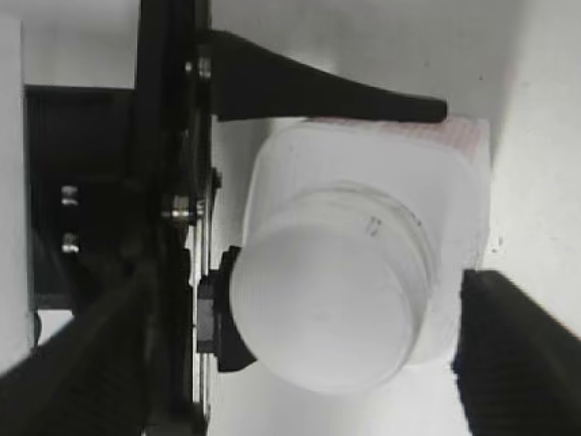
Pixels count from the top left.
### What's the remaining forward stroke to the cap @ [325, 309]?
1.1cm

